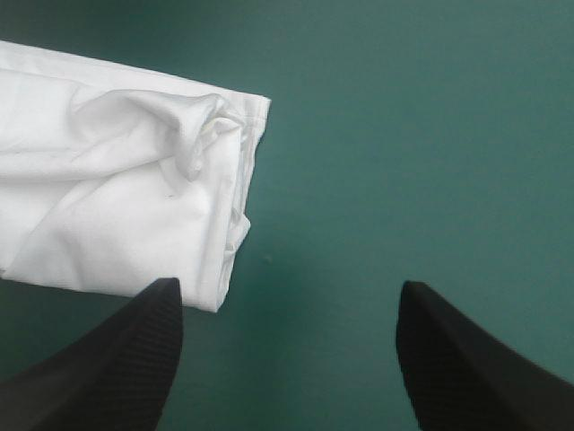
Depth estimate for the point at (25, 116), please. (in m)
Approx. 0.291 m.
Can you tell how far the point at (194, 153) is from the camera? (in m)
Approx. 0.250 m.
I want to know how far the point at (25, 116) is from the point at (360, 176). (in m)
Approx. 0.225 m.
